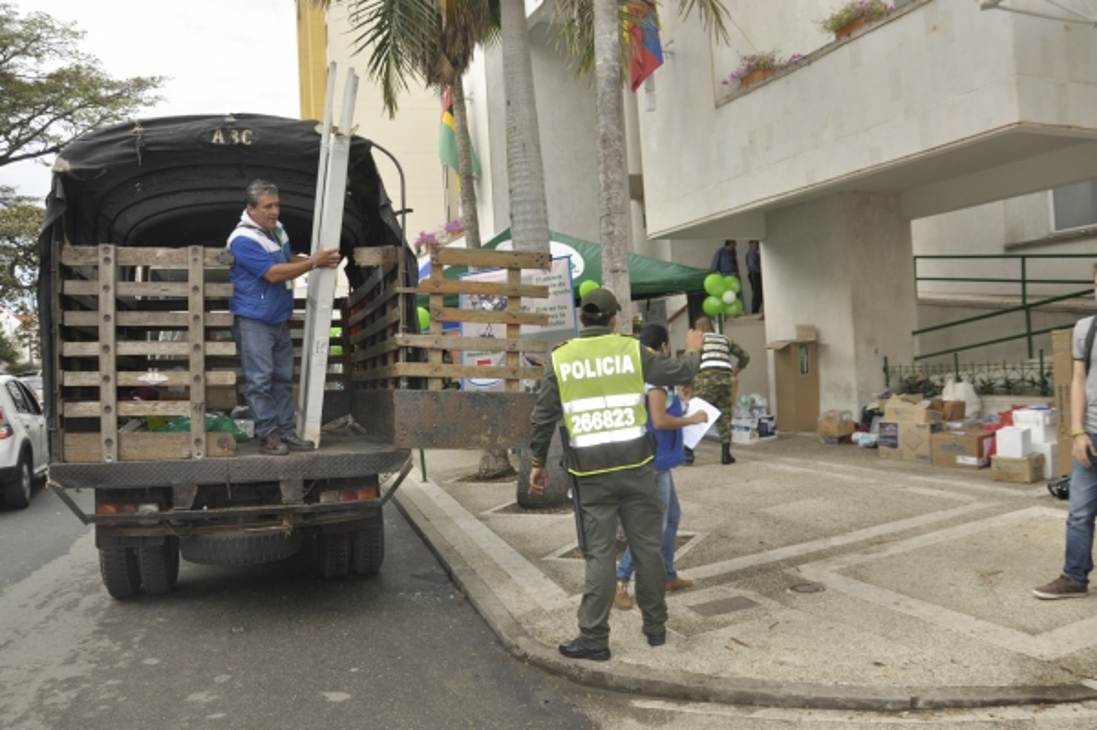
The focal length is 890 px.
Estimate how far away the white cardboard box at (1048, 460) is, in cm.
803.9
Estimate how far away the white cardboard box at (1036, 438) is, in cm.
813.3
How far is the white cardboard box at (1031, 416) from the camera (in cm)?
813.3
